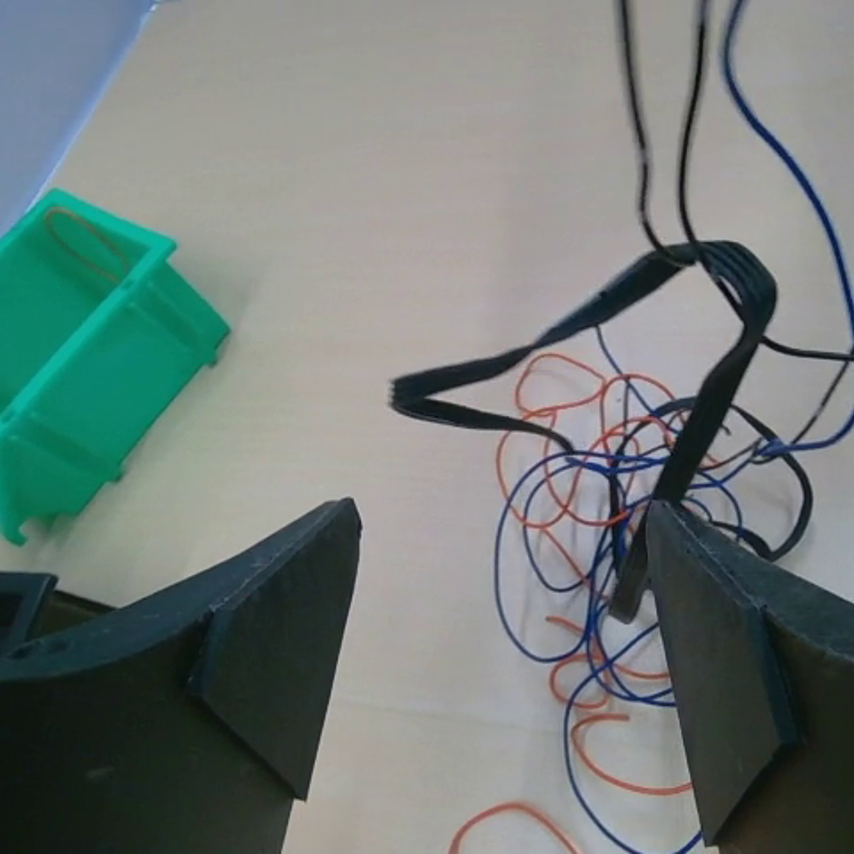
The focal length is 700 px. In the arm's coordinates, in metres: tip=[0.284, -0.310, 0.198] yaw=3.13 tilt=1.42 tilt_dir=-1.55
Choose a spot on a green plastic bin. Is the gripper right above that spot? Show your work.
Green plastic bin: at (82, 333)
Spot straight below the gripper: (616, 677)
Gap right in the image: about -0.255 m
Gap up in the image: about 0.169 m
Image right, in the arm's axes = (cos(yaw), sin(yaw)) = (cos(3.13), sin(3.13)) = (-1.000, 0.012)
Image up, in the arm's axes = (-sin(yaw), cos(yaw)) = (-0.012, -1.000)
Move = gap right * image right + gap up * image up = -0.255 * (-1.000, 0.012) + 0.169 * (-0.012, -1.000) = (0.253, -0.172) m
Target = tip + move = (0.284, -0.310) + (0.253, -0.172) = (0.537, -0.482) m
Length of the move = sqrt(0.253^2 + (-0.172)^2) = 0.306 m
Lined up (within 0.02 m)? 0.306 >= 0.02, so no
